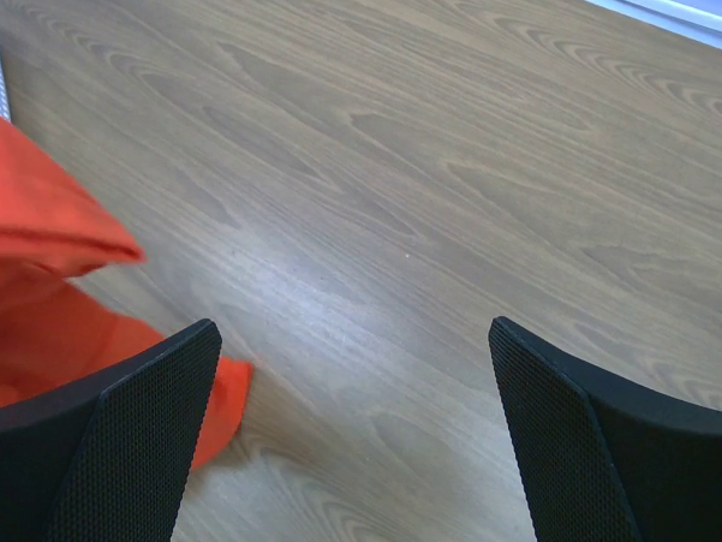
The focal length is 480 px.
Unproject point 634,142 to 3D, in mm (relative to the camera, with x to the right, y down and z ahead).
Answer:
(235, -110, 399)

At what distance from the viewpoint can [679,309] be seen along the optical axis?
0.346 m

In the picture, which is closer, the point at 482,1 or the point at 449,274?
the point at 449,274

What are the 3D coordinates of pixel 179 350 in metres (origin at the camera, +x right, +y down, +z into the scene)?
(-0.046, 0.020, 0.122)

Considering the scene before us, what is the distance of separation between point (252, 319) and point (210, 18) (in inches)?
14.23

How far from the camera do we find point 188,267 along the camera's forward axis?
0.420 metres

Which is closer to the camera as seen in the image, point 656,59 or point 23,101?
point 656,59

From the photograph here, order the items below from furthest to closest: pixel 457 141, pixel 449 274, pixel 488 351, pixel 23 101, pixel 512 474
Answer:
pixel 23 101 > pixel 457 141 > pixel 449 274 > pixel 488 351 > pixel 512 474

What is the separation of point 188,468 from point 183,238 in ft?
1.101

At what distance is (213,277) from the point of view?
41.3cm

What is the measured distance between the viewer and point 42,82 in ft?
1.755

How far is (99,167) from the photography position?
0.477 m

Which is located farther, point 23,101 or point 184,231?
point 23,101

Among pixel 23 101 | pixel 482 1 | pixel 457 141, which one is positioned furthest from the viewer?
pixel 23 101

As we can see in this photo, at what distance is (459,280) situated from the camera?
0.379m

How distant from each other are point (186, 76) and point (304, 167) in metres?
0.186

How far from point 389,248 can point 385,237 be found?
1.1cm

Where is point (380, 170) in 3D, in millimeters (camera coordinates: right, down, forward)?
(17, -90, 426)

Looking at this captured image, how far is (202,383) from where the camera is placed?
0.138m

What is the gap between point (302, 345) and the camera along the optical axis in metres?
0.379

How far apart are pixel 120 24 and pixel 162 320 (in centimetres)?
37.7

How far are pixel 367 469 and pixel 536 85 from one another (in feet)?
1.195

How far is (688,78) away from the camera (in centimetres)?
41.5
